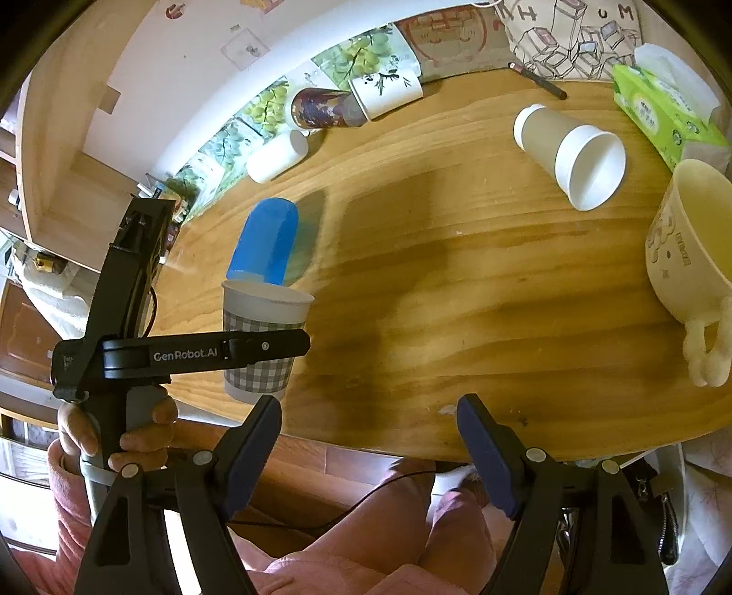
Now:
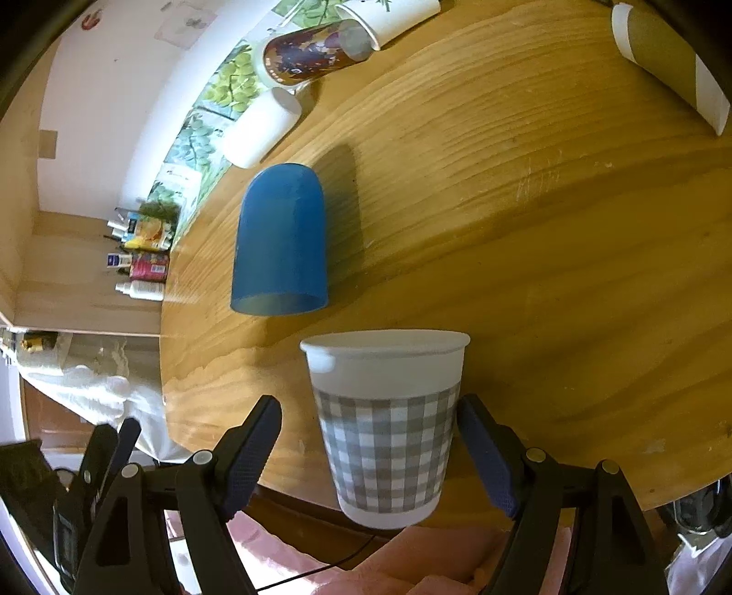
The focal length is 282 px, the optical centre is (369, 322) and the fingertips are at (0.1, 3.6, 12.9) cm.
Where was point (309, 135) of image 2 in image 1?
[305, 175]
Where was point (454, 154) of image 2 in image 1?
[377, 214]
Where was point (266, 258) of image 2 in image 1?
[253, 253]
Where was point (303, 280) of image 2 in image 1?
[271, 272]
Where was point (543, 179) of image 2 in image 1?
[418, 237]
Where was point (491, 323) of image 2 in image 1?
[359, 313]
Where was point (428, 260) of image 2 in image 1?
[340, 274]
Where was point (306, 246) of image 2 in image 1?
[278, 251]
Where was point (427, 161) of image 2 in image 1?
[361, 215]
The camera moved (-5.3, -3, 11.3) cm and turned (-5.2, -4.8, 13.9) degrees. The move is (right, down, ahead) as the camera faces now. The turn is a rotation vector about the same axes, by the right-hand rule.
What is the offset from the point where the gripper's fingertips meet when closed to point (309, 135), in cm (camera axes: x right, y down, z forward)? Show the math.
Same point in image 1: (305, 175)
Lens distortion: too large to triangulate
Depth by eye ~ 23.3 cm
Right of the camera ~ -6.1 cm
Down from the camera ~ -18.8 cm
From the fingertips = (right, down, depth) - fingertips = (-6.1, -18.8, 23.3) - (0.1, 3.6, 12.9) = (-6.2, -22.4, 10.4) cm
Is that point where the fingertips would close? no
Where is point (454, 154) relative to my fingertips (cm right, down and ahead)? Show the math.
Same point in image 1: (377, 214)
Lens distortion: too large to triangulate
Depth by eye ~ 14.3 cm
Right of the camera ~ 5.2 cm
Down from the camera ~ -10.2 cm
From the fingertips = (right, down, depth) - fingertips = (5.2, -10.2, 14.3) - (0.1, 3.6, 12.9) = (5.1, -13.8, 1.4) cm
Is that point where the fingertips would close? no
